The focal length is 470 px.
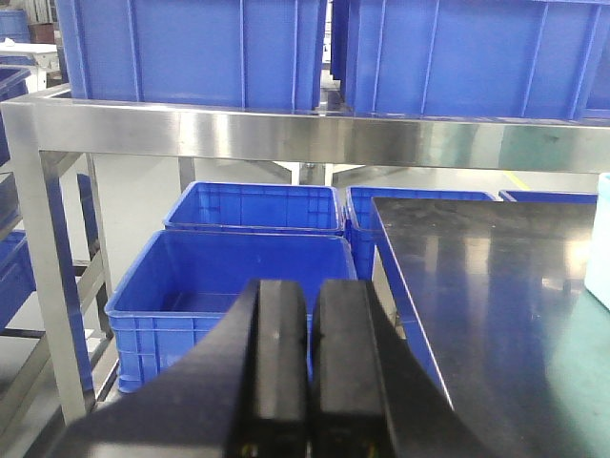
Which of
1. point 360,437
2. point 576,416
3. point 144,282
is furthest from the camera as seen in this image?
point 144,282

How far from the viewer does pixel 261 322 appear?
102mm

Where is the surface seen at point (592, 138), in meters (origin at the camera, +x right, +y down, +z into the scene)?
(0.367, -0.083, 0.584)

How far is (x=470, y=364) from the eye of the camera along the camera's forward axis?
345 mm

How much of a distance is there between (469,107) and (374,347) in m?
0.606

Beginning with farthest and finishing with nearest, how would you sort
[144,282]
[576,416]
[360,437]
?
[144,282] → [576,416] → [360,437]

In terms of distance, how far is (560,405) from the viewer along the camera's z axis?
306 millimetres

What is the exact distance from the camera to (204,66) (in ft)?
1.960

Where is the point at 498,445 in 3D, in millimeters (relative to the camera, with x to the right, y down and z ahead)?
(120, 141, 279)

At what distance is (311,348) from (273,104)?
539 mm

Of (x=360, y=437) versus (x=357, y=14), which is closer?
(x=360, y=437)

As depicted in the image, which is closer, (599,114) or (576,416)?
(576,416)

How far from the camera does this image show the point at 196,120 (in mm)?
568

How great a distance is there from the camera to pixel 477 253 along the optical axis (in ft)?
1.732

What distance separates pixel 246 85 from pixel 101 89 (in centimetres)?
18.7

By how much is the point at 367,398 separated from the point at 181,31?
583 millimetres

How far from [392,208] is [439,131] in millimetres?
121

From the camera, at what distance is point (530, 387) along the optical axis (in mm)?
324

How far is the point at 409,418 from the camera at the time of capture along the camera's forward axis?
0.232 ft

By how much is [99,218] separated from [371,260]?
0.747 m

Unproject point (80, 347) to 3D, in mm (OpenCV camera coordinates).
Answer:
(-320, 211, 704)

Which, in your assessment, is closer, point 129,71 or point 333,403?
point 333,403

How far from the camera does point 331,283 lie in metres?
0.111
